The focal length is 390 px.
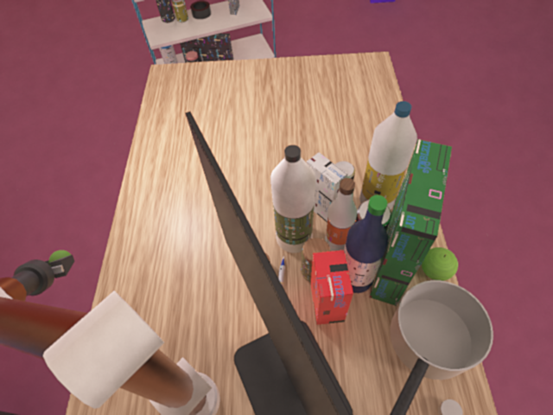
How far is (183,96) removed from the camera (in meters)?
1.268

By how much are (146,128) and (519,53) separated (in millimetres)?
2246

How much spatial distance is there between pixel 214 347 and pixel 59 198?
142.6 centimetres

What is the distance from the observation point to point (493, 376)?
1.353m

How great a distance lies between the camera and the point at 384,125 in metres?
0.795

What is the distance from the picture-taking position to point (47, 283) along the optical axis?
0.697 metres

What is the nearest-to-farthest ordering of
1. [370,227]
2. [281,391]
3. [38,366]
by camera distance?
[370,227], [281,391], [38,366]

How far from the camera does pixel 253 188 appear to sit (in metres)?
1.048

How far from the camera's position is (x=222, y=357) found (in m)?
0.810

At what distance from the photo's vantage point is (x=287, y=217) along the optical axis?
31.86 inches

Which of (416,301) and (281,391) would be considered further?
(416,301)

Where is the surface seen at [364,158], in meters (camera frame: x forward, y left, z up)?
(1.088, -0.243, 0.135)

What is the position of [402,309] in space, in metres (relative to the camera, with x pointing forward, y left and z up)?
(0.845, -0.271, -0.218)

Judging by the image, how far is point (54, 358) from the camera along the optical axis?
347 mm

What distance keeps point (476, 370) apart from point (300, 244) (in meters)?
0.434

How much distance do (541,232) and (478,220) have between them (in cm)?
25.1

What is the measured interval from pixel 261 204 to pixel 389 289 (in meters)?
0.388

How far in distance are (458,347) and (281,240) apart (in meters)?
0.429

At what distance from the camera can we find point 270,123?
1182 mm

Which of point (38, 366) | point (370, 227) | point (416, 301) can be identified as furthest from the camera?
point (38, 366)

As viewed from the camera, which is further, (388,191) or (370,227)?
(388,191)

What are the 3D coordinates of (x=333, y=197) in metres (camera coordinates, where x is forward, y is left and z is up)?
(0.877, -0.126, 0.022)

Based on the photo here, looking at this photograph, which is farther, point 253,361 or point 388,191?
point 388,191
